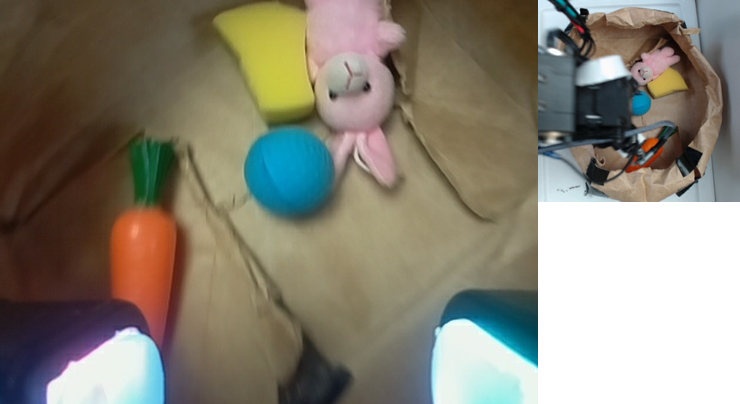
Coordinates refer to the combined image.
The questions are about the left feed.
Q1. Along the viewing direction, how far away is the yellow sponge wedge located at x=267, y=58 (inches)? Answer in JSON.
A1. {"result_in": 7.0}

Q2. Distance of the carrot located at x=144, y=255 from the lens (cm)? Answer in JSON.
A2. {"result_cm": 17.3}

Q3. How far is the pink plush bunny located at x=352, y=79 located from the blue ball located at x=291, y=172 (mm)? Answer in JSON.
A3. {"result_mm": 47}

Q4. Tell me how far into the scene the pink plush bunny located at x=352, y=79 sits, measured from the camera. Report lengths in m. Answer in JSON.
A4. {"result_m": 0.163}

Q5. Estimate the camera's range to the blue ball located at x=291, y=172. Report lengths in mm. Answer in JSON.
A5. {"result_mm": 164}

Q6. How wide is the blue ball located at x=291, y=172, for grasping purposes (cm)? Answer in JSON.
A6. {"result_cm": 3.9}

